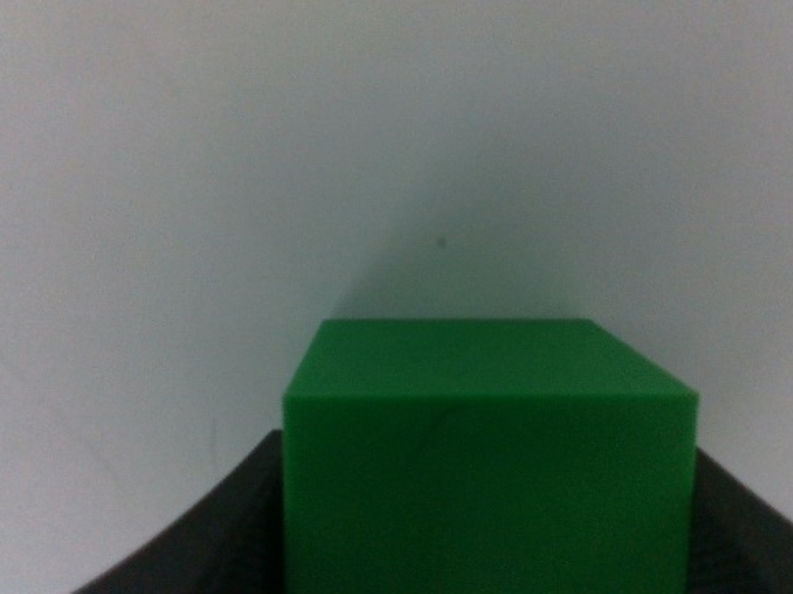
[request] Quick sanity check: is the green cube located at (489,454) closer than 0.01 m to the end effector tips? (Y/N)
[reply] N
